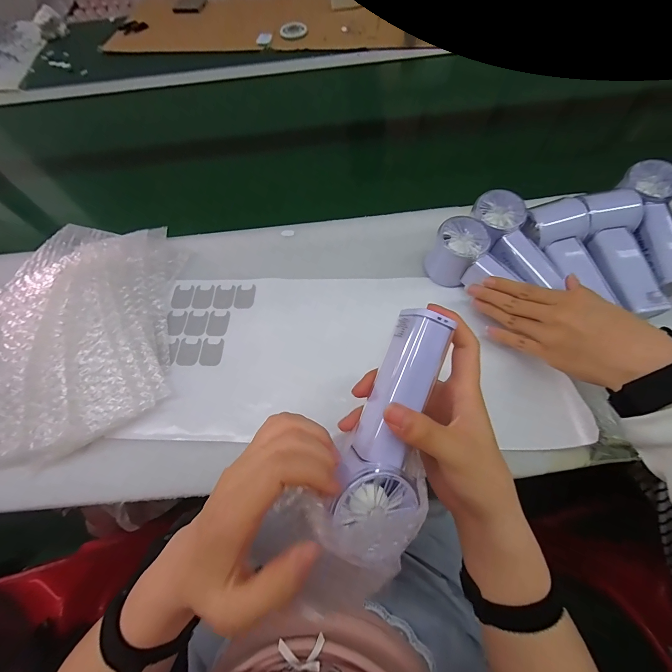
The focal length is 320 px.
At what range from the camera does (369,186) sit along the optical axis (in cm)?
54.2

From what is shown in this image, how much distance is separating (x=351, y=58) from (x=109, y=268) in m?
0.61

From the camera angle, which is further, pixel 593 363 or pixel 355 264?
pixel 355 264

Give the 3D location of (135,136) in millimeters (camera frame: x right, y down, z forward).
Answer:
(-409, -407, 655)

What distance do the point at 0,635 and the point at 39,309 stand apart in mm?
426

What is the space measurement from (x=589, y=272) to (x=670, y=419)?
0.605ft

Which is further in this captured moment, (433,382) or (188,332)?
(188,332)

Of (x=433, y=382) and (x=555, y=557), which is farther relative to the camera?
(x=555, y=557)

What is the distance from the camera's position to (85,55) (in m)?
0.69

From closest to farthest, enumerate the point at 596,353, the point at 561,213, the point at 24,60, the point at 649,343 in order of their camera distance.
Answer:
1. the point at 649,343
2. the point at 596,353
3. the point at 561,213
4. the point at 24,60

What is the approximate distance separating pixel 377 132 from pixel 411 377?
18.47 inches

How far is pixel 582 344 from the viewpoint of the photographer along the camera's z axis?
0.842 ft

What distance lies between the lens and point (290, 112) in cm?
66.8

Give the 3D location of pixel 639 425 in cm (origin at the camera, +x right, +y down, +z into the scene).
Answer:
(21.7, 6.4, 22.9)

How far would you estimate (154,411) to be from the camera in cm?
32.8

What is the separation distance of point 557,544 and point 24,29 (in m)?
1.76

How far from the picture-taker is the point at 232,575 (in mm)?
157

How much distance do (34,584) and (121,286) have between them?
1.496 feet

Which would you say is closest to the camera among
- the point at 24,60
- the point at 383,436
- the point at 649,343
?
the point at 383,436

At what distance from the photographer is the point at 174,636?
215 millimetres

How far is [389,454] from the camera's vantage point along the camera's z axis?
7.68 inches

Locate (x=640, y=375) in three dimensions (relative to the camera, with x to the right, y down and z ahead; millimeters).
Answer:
(213, 28, 224)

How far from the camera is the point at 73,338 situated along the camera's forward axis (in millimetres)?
326
